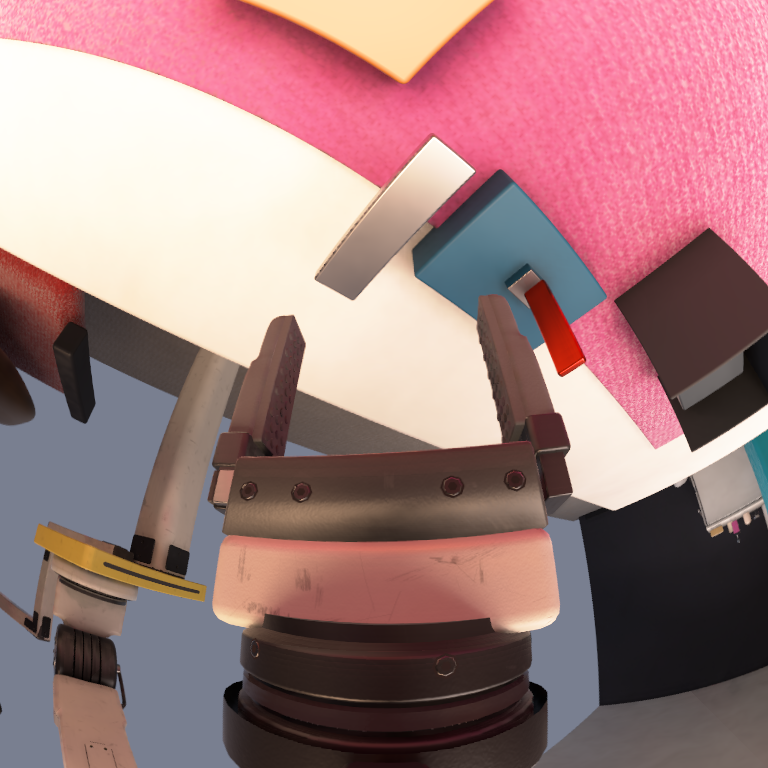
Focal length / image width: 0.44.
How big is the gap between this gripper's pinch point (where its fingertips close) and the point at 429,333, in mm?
215

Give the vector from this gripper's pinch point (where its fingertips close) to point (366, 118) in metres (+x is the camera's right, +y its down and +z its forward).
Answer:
(-0.012, -0.146, 0.045)

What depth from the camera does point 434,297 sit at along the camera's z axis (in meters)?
0.301

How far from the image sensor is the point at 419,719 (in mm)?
31

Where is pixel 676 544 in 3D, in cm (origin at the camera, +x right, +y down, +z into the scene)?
(332.5, 182.5, 254.6)

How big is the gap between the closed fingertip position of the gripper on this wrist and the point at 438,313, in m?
0.199

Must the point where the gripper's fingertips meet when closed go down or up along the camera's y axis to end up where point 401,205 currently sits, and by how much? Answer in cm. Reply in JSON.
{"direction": "up", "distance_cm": 6.8}

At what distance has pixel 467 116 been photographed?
16.9 centimetres

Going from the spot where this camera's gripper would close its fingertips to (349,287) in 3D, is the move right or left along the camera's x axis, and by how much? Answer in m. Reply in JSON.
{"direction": "left", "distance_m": 0.022}

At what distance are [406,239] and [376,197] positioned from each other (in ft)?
0.096

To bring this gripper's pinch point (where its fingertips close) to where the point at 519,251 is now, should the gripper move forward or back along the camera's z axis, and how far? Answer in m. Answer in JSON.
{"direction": "forward", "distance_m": 0.089}

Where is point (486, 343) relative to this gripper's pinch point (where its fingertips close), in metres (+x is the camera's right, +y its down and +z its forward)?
(0.033, 0.011, -0.018)

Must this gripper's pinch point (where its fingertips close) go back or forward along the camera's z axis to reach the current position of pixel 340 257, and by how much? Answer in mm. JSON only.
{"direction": "forward", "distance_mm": 57}

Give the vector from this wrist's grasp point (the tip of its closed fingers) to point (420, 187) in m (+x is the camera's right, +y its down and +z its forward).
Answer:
(0.017, -0.074, 0.023)

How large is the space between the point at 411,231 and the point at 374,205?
0.082 feet

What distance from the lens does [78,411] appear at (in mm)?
649

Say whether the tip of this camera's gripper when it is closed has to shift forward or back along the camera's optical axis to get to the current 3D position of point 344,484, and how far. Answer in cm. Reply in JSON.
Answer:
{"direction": "back", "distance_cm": 6.0}

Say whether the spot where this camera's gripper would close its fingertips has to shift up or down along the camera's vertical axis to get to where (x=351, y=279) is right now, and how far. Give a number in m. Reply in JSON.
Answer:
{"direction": "up", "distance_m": 0.038}

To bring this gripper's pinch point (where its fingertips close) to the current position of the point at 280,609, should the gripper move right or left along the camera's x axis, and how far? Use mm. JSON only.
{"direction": "left", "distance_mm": 21}

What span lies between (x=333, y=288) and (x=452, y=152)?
10.6cm
